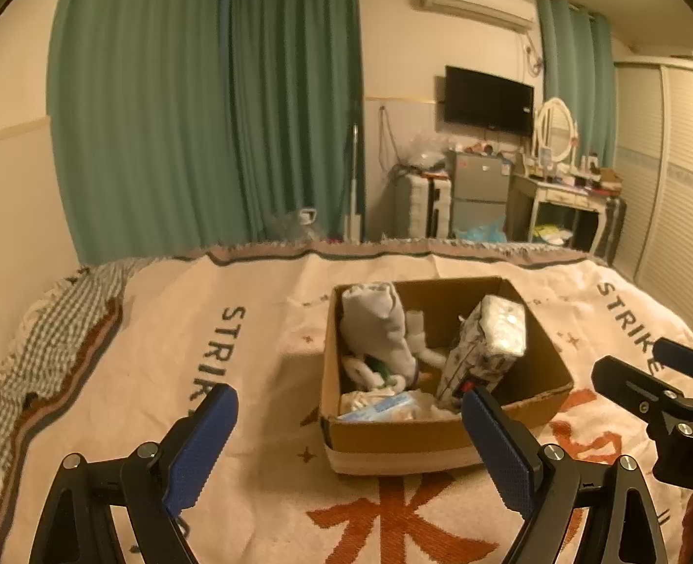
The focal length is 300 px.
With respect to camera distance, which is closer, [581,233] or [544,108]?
[544,108]

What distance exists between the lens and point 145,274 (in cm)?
53.0

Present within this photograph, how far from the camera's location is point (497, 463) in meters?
0.075

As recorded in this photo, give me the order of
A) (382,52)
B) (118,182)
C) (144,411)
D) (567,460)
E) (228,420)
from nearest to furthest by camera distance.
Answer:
1. (567,460)
2. (228,420)
3. (144,411)
4. (118,182)
5. (382,52)

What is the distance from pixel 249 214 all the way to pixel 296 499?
2140mm

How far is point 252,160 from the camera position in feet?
6.467

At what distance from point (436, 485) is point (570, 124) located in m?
2.605

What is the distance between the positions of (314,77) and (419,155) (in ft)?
3.041

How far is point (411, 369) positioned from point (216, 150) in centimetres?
178.8

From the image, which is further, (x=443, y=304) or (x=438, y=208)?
(x=438, y=208)

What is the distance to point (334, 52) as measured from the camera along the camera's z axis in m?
1.632

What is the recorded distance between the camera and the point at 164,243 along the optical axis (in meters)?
1.135

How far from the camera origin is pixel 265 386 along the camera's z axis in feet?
1.151

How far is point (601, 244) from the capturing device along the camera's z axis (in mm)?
1763

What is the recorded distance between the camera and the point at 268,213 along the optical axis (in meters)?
2.182

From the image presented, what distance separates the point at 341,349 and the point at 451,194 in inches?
65.60

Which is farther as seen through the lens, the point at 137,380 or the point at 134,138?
the point at 134,138

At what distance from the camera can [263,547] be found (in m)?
0.181

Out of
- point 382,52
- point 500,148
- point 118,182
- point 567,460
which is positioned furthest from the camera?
point 500,148

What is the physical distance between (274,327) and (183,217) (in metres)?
1.147

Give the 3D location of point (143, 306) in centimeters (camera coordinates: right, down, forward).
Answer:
(-33.6, 3.4, 41.7)

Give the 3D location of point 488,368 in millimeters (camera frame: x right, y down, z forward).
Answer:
(128, 76, 241)

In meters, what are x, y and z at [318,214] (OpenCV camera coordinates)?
(-0.208, -0.505, 2.209)
